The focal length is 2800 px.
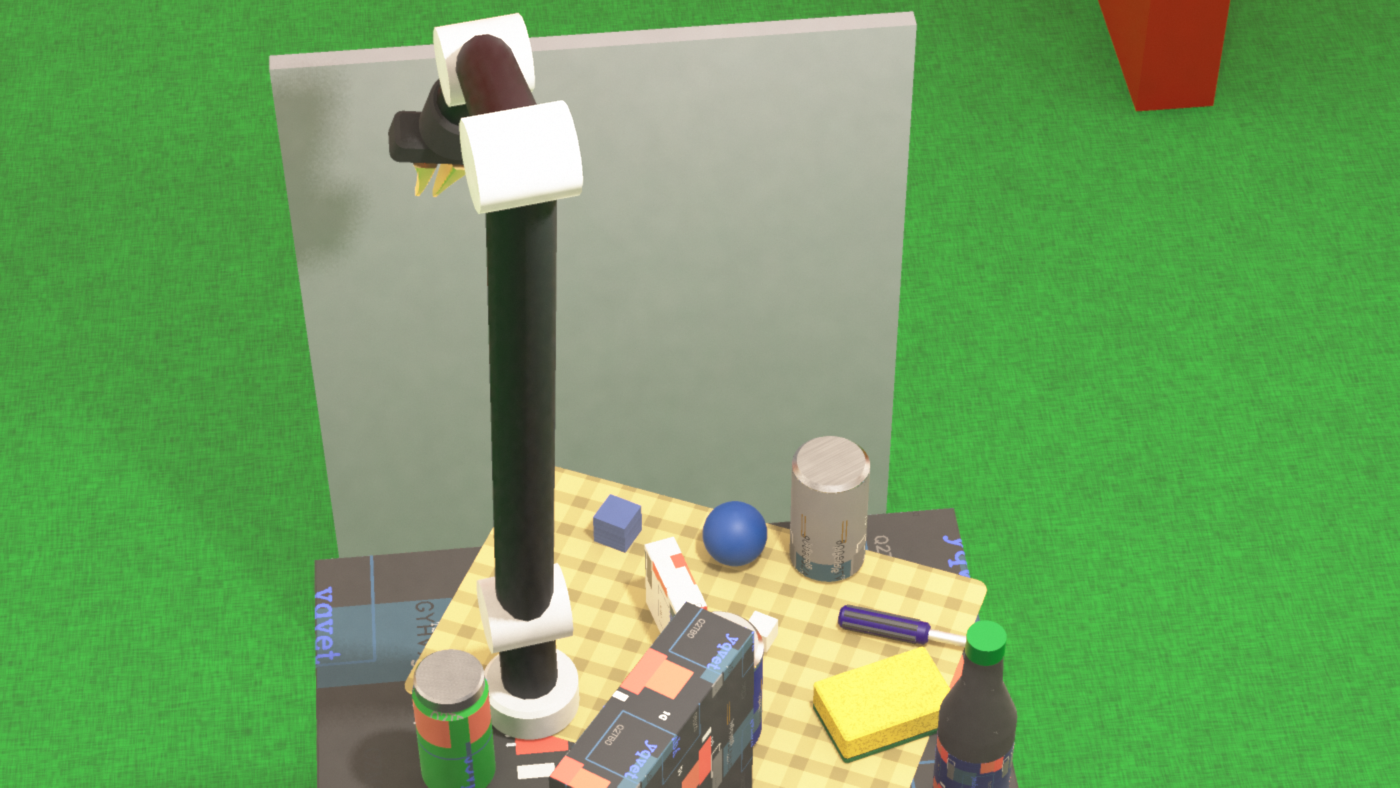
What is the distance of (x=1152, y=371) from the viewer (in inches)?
136.68

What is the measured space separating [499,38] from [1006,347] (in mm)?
1492

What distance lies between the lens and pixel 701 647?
6.628ft

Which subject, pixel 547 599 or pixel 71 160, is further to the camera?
pixel 71 160

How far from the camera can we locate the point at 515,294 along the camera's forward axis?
186.3 cm

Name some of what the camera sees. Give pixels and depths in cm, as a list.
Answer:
- screwdriver [893,626]: 237.3 cm
- jar [453,721]: 219.4 cm

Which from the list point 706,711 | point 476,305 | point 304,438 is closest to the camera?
point 706,711

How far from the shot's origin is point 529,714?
7.509 feet

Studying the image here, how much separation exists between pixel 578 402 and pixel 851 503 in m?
0.557

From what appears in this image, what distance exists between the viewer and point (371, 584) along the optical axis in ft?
7.984

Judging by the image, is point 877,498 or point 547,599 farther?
point 877,498

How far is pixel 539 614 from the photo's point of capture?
222.1 cm

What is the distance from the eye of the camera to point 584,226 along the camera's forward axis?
2.687 m

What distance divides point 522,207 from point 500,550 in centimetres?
43.7

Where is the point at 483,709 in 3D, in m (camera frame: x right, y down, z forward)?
(-0.170, 0.248, 2.208)

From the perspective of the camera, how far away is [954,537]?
2.469 meters

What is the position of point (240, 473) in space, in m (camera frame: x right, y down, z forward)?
(-0.550, 0.095, 3.356)

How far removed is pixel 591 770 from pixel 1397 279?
1952mm
